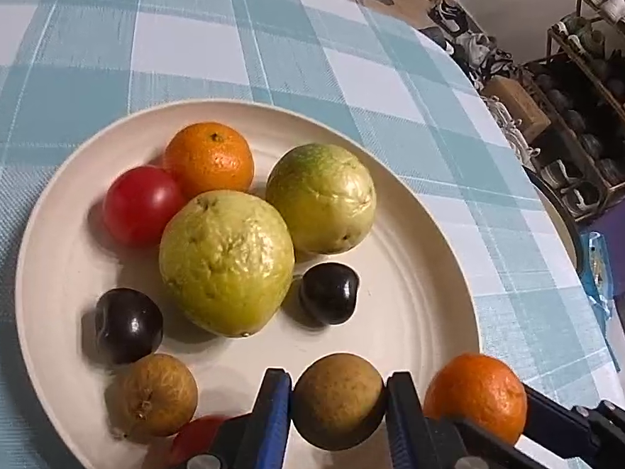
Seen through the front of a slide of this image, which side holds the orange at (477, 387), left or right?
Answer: Right
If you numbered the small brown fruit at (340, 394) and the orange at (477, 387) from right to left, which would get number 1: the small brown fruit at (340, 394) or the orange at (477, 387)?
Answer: The orange
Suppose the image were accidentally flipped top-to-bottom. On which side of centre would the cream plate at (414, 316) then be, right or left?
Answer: Right
